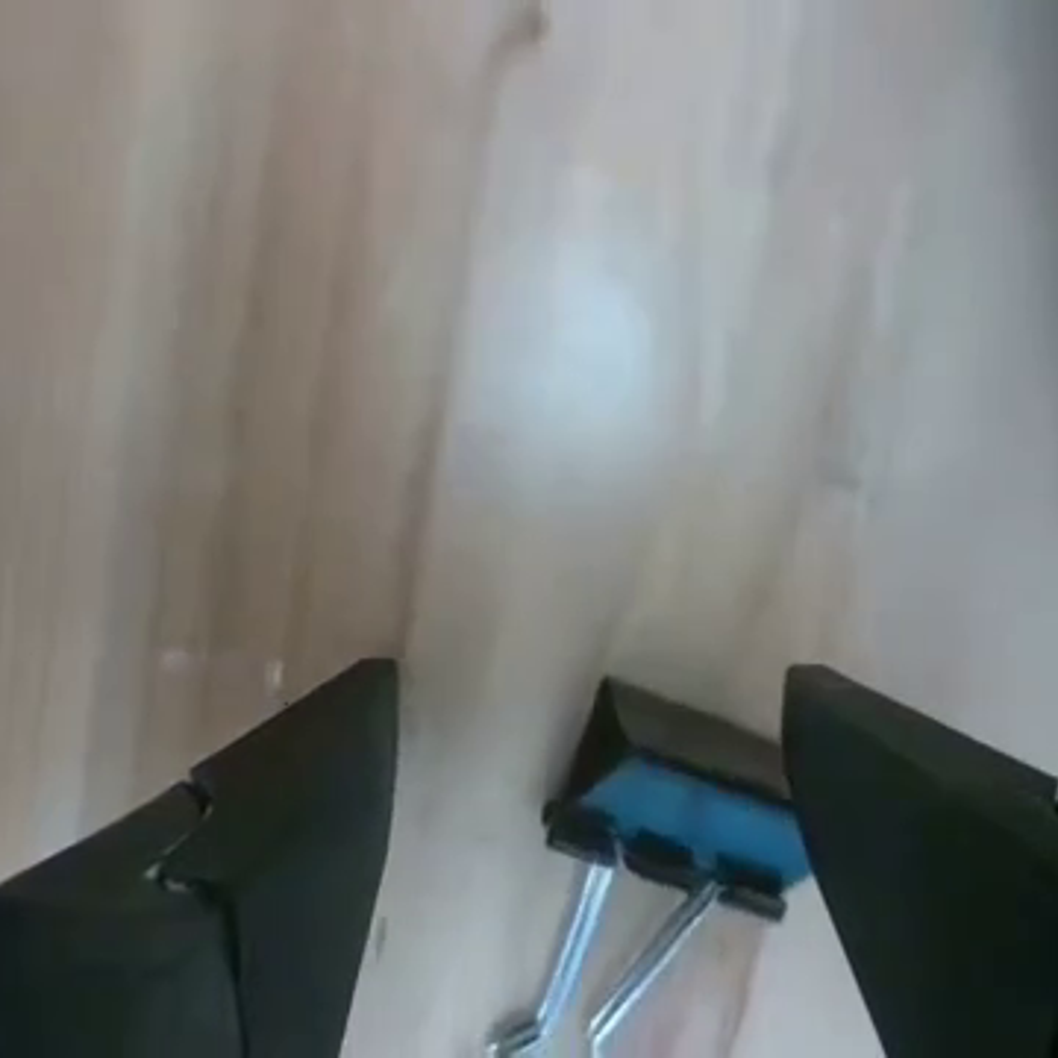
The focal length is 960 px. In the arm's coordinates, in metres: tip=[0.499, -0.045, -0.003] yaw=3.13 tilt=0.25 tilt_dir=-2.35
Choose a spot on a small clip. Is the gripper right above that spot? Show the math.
Small clip: pixel (680, 833)
Spot straight below the gripper: (593, 697)
Error right in the image ≈ 0.009 m
Error up in the image ≈ -0.015 m
Image right, in the arm's axes = (cos(yaw), sin(yaw)) = (cos(3.13), sin(3.13)) = (-1.000, 0.012)
Image up, in the arm's axes = (-sin(yaw), cos(yaw)) = (-0.012, -1.000)
Move = error right × image right + error up × image up = 0.009 × (-1.000, 0.012) + (-0.015) × (-0.012, -1.000) = (-0.009, 0.015) m
Target = tip + move = (0.499, -0.045) + (-0.009, 0.015) = (0.490, -0.030) m
Distance to move = √((-0.009)² + 0.015²) = 0.017 m
Lined up (within 0.02 m)? 0.017 < 0.02, so yes
